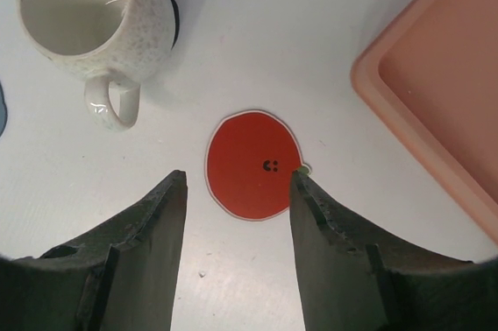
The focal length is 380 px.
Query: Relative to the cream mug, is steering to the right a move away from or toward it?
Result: Away from
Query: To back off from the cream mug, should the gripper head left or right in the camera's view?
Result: Right
